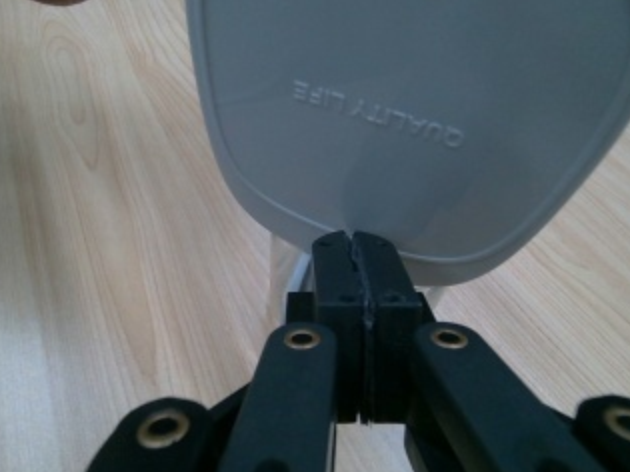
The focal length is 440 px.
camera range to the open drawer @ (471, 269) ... Not found
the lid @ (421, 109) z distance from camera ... 0.08 metres
